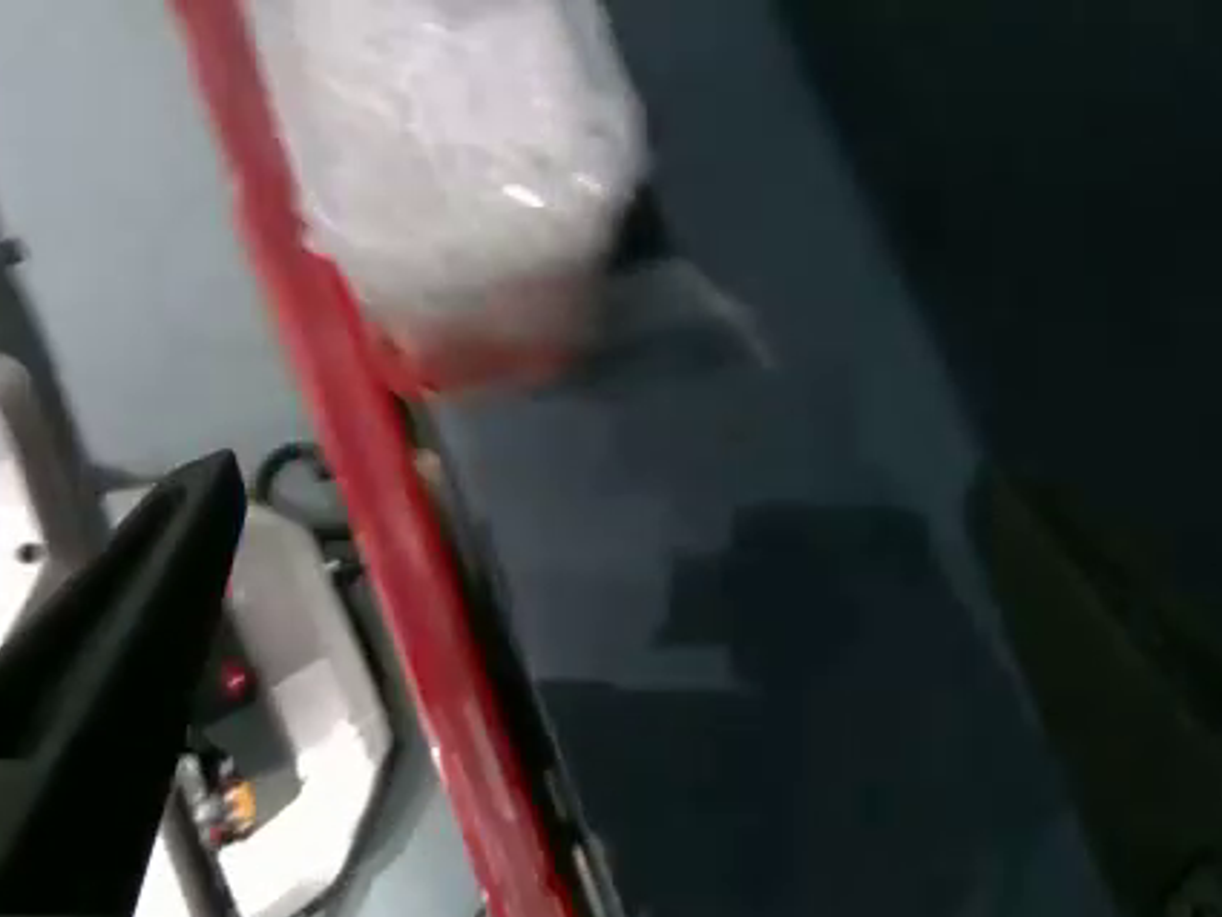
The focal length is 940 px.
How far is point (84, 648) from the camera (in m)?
0.086
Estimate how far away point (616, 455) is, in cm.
24.4
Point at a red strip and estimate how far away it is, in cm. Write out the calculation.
Pixel: (332, 346)
Endpoints: (353, 515), (423, 489)
Span in the image = sqrt((423 - 353)^2 + (515 - 489)^2) = 75 px
Real span ≈ 2.0 cm
Distance = focal length * real span / span in the image = 940 * 2.0 / 75 = 25.1 cm
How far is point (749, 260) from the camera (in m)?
0.253
